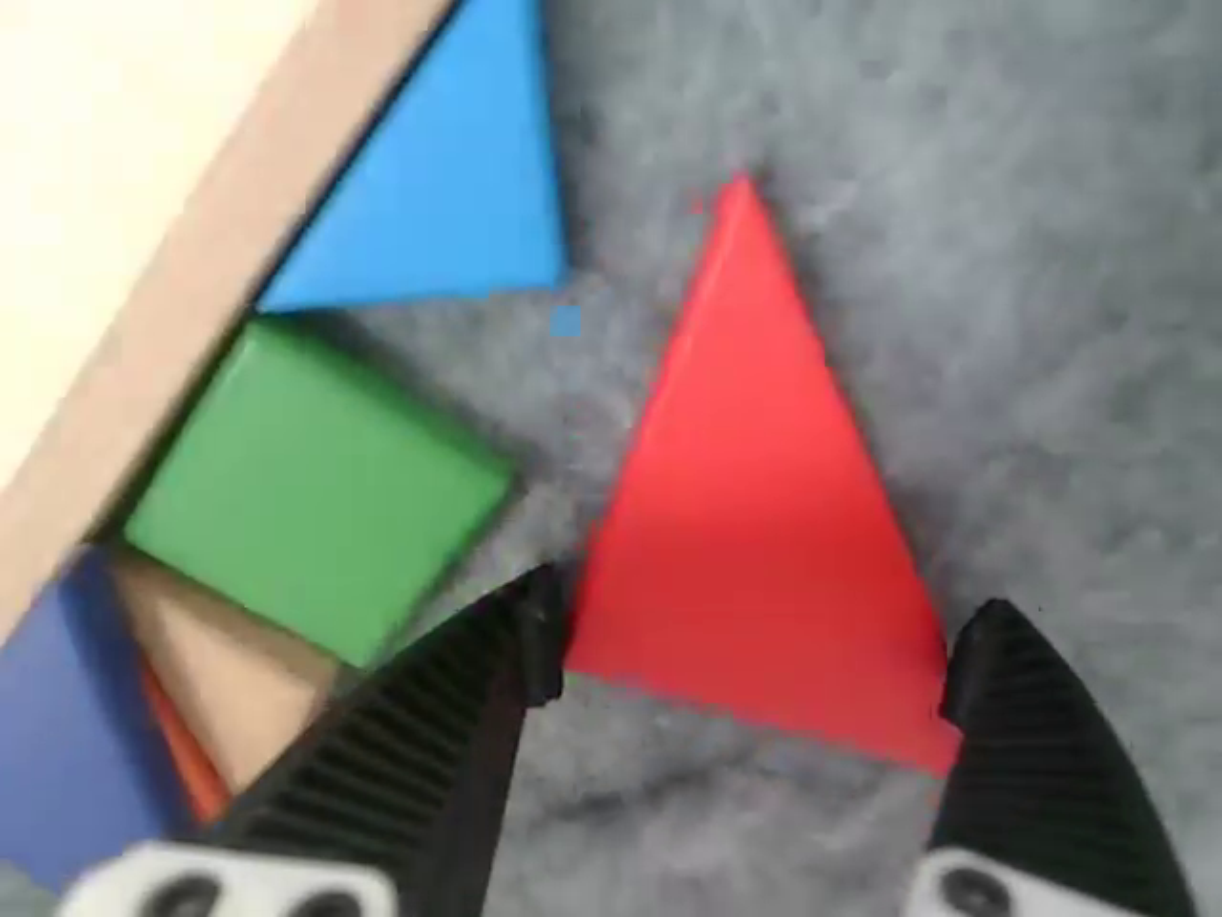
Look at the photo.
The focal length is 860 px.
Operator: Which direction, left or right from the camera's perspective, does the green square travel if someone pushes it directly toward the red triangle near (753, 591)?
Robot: Right.
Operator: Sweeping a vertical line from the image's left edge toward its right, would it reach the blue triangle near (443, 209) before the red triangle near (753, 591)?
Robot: Yes.
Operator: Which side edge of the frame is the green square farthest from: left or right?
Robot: Right.
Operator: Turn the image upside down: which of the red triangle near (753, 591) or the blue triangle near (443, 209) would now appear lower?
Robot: The blue triangle.
